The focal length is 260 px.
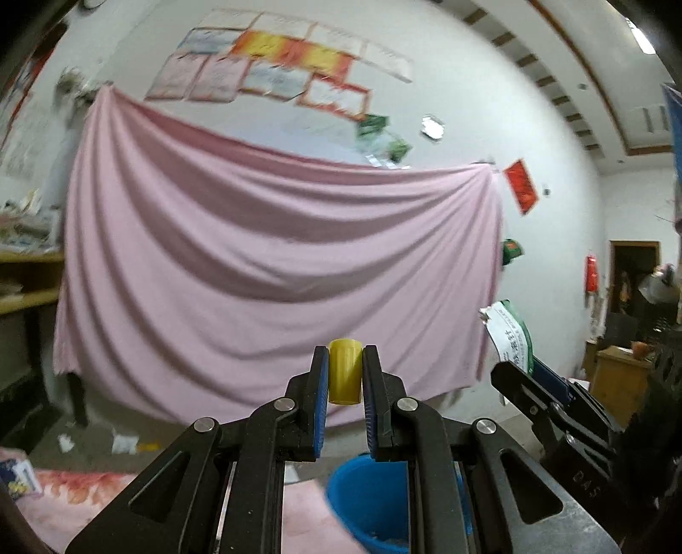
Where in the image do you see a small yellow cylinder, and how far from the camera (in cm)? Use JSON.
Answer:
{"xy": [344, 370], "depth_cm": 10.9}

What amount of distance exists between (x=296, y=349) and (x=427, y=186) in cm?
82.7

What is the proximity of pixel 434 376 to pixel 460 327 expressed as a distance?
0.243m

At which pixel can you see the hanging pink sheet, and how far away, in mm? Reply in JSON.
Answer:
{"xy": [273, 238], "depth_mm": 818}

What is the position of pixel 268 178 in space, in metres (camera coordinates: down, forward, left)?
(-0.350, 0.770, 0.239)

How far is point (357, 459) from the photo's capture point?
16.67 inches

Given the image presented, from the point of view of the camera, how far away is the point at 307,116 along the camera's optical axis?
2.812 feet

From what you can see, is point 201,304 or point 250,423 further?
point 201,304

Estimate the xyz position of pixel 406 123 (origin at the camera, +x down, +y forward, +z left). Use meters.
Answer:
(-0.741, 0.999, -0.289)

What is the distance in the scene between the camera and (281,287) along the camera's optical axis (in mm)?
821

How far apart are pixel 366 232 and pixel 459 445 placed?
898mm

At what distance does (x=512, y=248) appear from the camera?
1.138 m

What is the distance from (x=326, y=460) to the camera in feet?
3.146

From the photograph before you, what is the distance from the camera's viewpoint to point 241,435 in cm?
6.8

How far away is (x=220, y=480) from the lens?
5.4cm

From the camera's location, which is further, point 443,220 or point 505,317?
point 443,220

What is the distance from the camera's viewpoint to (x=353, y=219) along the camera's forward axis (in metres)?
0.894

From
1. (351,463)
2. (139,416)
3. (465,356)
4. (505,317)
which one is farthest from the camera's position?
(465,356)

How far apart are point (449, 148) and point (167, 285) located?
4.361ft
